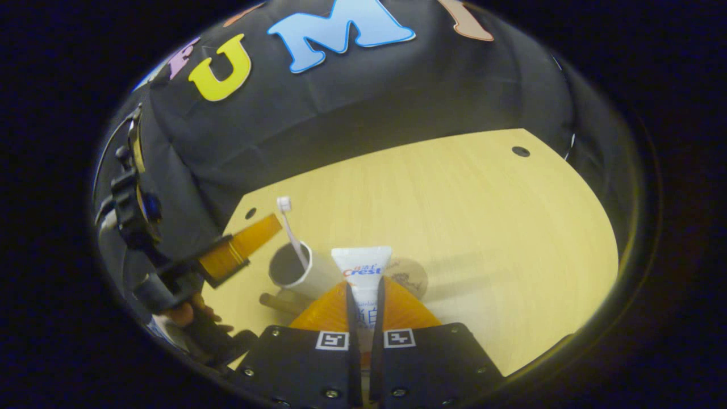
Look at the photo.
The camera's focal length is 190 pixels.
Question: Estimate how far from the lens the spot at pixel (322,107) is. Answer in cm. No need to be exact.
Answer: 43

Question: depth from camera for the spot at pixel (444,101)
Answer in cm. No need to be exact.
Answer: 36

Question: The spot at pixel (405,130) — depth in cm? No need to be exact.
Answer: 46

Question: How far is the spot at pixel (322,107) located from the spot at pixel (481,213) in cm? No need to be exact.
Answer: 50

